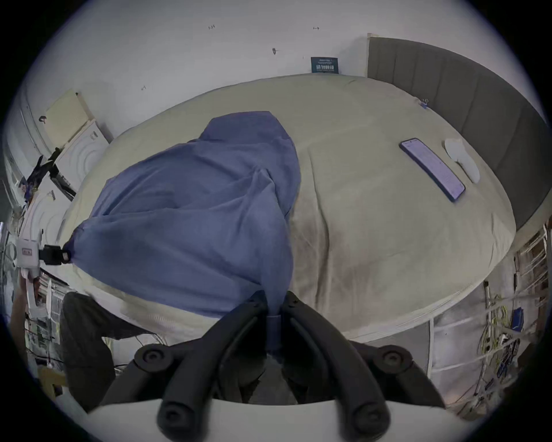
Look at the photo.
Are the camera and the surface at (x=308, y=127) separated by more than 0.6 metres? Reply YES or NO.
NO
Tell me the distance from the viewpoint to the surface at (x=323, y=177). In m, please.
about 0.227 metres
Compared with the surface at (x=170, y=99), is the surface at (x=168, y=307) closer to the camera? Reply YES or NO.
YES
